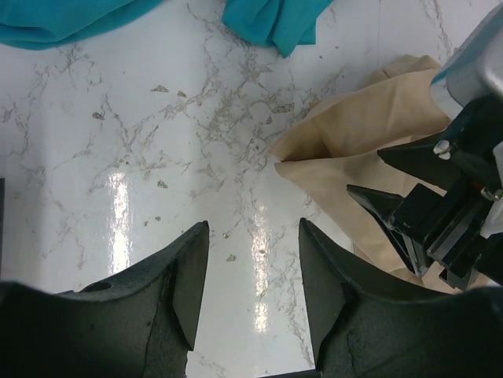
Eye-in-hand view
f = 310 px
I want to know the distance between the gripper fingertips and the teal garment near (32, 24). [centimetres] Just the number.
24
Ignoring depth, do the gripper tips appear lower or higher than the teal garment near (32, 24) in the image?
lower
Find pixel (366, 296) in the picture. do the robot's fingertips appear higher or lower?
higher
